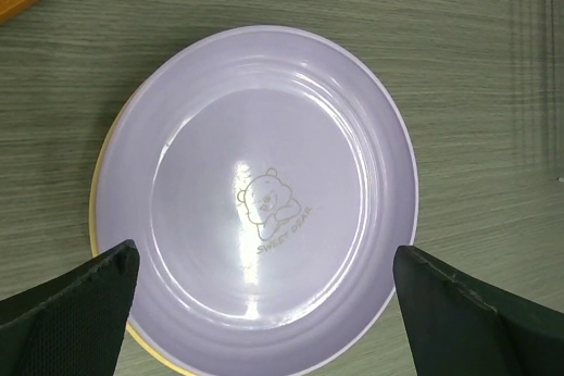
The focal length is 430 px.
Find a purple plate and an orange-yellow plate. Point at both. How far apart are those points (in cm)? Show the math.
Purple plate: pixel (267, 196), depth ≈ 25.4 cm
Orange-yellow plate: pixel (92, 202), depth ≈ 19.4 cm
Offset across the image ≈ 7.8 cm
Depth offset = 25.4 - 19.4 = 6.0 cm
Straight-line distance = √(offset across the image² + depth offset²) = √(7.8² + 6.0²) = 9.8 cm
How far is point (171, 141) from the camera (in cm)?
22.7
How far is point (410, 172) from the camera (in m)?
0.281
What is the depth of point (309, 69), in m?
0.252
